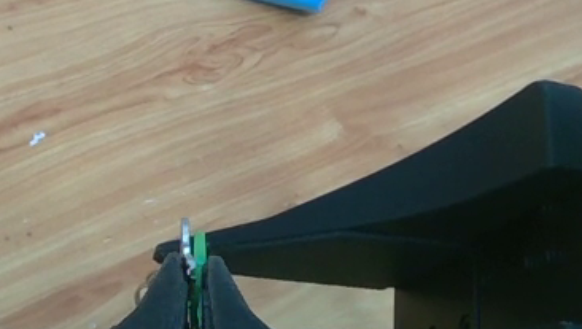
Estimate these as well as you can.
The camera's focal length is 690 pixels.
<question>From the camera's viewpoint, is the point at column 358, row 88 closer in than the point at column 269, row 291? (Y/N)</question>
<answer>N.</answer>
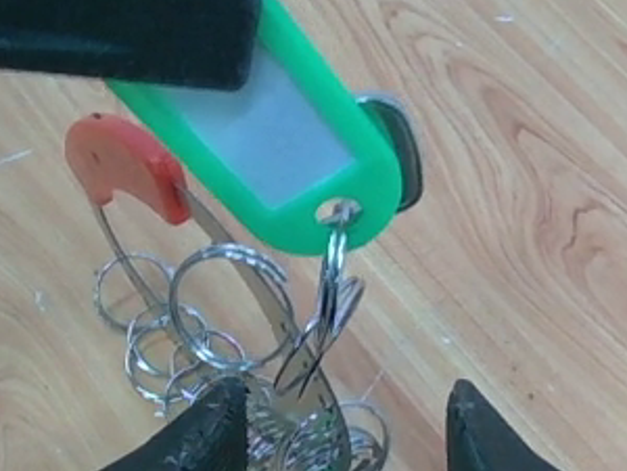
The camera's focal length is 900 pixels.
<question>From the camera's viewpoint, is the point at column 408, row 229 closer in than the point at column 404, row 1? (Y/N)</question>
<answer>Y.</answer>
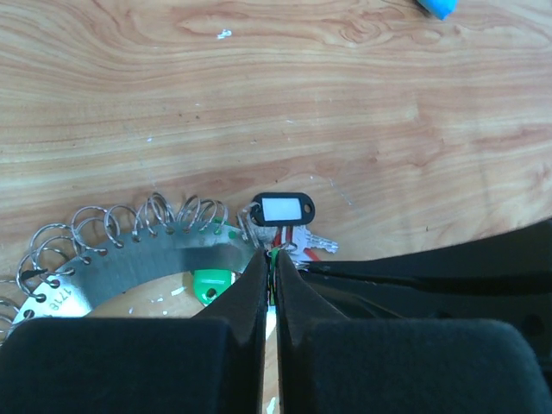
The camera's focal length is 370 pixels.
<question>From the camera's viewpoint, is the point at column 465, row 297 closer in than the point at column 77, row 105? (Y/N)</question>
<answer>Y.</answer>
